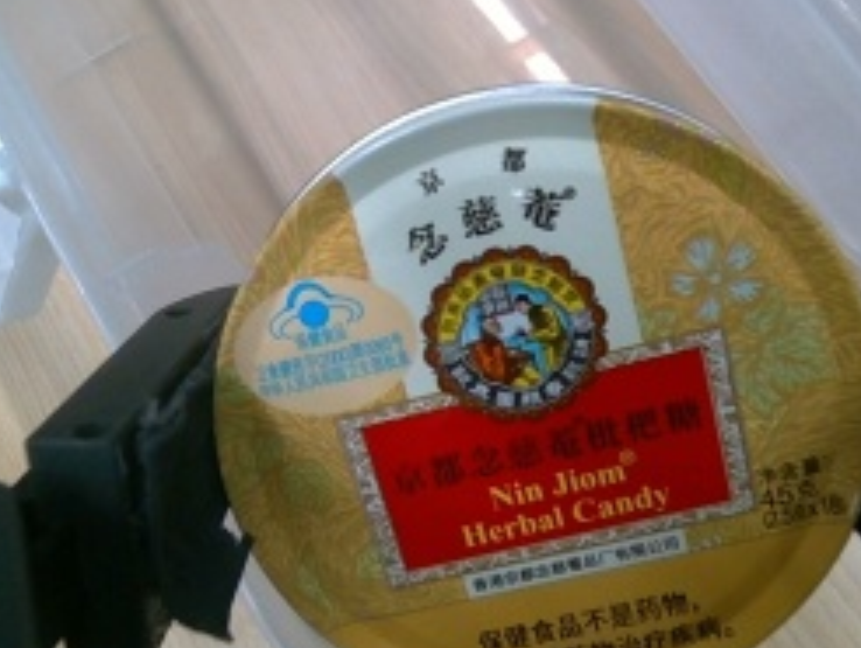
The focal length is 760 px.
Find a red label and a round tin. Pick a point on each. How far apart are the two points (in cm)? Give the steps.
Red label: at (495, 485), depth: about 7.0 cm
Round tin: at (547, 390), depth: about 6.8 cm
Difference across the image: about 1.0 cm
Depth difference = 7.0 - 6.8 = 0.2 cm
Distance = sqrt(difference across the image^2 + depth difference^2) = sqrt(1.0^2 + 0.2^2) = 1.0 cm
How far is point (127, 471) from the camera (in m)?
0.061
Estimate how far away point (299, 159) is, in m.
0.250
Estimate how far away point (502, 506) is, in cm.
7.0
